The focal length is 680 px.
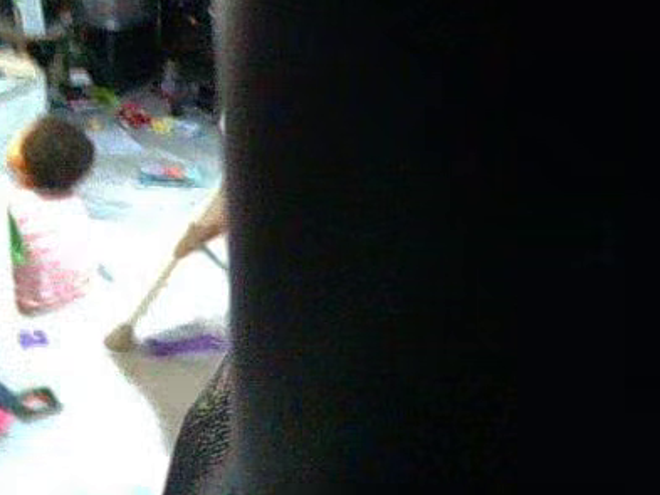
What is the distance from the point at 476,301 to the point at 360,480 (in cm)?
2.1

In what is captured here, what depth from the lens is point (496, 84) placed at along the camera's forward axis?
51mm

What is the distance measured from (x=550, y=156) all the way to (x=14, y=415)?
1.27m

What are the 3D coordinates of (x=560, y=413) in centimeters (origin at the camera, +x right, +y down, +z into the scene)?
(1.9, 1.4, 5.7)

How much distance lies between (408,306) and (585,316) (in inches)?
0.54

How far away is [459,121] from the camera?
52 millimetres

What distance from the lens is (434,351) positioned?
5.7 cm

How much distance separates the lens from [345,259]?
2.19 inches

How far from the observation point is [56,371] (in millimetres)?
1266

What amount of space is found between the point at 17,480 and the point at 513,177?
3.812 feet

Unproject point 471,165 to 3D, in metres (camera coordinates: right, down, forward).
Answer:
(0.011, -0.006, 0.052)

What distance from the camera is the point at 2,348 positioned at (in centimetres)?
119.0

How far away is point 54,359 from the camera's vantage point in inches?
51.11

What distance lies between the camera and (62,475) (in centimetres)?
105.9

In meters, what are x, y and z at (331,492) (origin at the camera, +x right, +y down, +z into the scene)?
(0.000, 0.023, 0.065)

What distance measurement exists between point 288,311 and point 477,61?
26 mm

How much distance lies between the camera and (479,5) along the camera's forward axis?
5.0 centimetres
